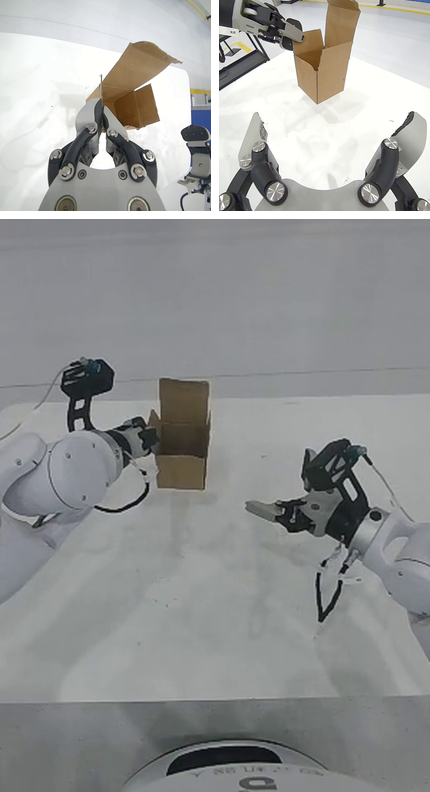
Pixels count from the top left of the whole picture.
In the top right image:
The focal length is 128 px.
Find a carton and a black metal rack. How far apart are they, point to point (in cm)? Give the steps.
Carton: at (322, 72), depth ≈ 24.8 cm
Black metal rack: at (237, 70), depth ≈ 133.8 cm
Gap across the image ≈ 100.0 cm
Depth gap = 133.8 - 24.8 = 109.0 cm
Straight-line distance = √(gap across the image² + depth gap²) = √(100.0² + 109.0²) = 147.9 cm
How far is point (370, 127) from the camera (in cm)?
30.2
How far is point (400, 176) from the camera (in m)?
0.085
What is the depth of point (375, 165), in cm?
7.7
